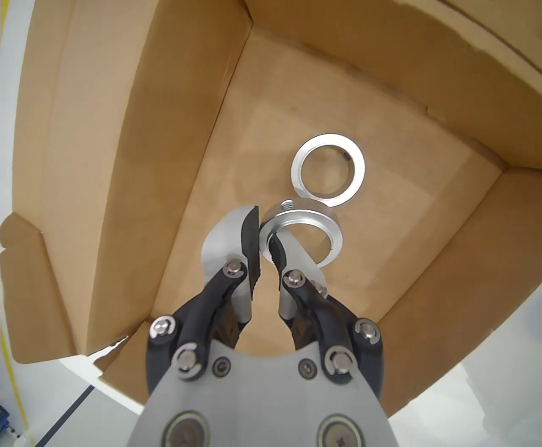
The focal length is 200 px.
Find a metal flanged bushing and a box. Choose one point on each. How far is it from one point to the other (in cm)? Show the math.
Metal flanged bushing: at (352, 153), depth ~ 13.1 cm
Box: at (161, 117), depth ~ 11.6 cm
Gap across the image ~ 12.0 cm
Depth gap = 13.1 - 11.6 = 1.5 cm
Total distance = sqrt(gap across the image**2 + depth gap**2) = sqrt(12.0**2 + 1.5**2) = 12.1 cm
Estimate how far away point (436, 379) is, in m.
0.11
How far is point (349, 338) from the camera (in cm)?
6.6
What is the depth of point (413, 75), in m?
0.10
